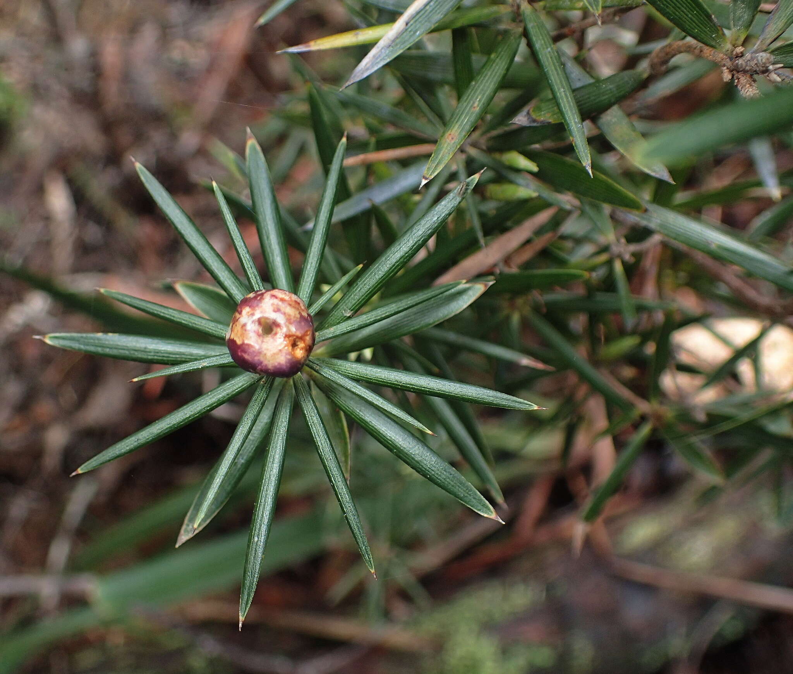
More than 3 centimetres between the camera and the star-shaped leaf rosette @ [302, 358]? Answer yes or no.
Yes
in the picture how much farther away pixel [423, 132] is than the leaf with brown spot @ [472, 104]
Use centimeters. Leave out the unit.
2.1
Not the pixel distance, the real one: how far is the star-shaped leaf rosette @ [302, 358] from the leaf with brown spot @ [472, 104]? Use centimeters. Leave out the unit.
3.0
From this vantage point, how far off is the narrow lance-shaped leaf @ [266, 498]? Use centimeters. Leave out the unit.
7.3
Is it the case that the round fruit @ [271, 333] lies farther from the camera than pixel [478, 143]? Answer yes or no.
No
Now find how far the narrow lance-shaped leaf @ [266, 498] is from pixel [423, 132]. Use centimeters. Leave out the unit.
4.9
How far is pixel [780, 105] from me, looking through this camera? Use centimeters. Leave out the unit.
5.3
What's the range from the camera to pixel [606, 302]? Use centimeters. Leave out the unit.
10.4
